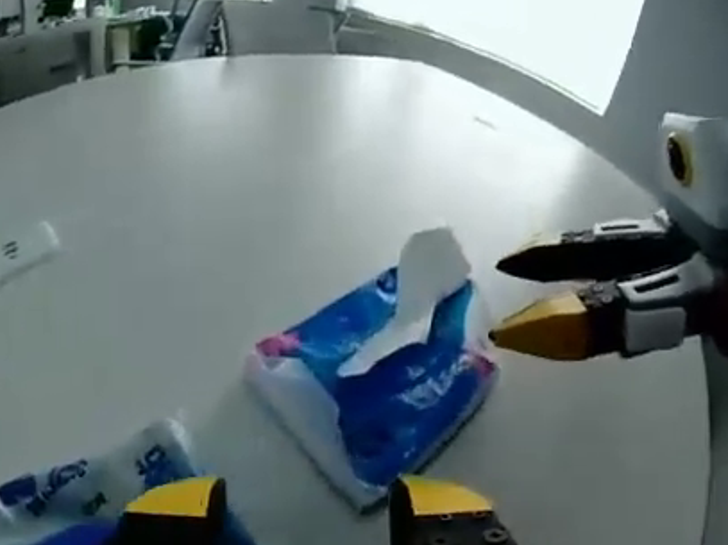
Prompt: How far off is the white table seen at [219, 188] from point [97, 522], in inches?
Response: My estimate is 11.8 inches.

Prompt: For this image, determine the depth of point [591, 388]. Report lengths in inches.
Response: 10.0 inches, roughly.

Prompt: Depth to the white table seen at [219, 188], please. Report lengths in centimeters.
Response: Estimated at 33.9 centimeters.

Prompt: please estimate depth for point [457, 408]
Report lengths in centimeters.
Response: Maybe 19.4 centimeters.

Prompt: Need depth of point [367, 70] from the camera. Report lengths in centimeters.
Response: 80.4 centimeters.

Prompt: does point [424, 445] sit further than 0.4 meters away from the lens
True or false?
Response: false

